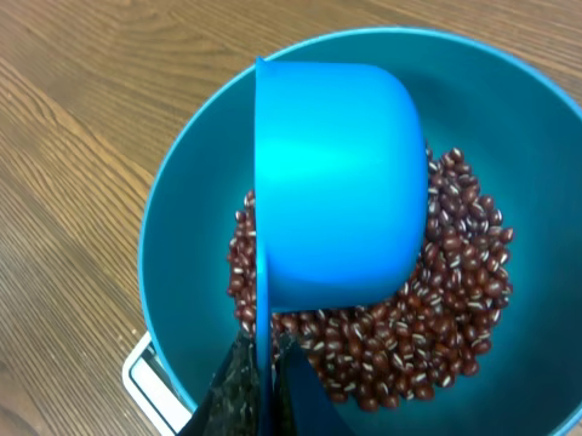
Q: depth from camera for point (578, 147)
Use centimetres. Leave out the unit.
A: 13.5
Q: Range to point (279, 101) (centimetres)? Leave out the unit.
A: 10.3
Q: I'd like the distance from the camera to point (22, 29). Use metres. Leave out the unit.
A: 0.394
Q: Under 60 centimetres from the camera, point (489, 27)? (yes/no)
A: yes
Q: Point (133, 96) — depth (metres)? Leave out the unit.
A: 0.325
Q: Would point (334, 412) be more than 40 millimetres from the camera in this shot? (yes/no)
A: yes
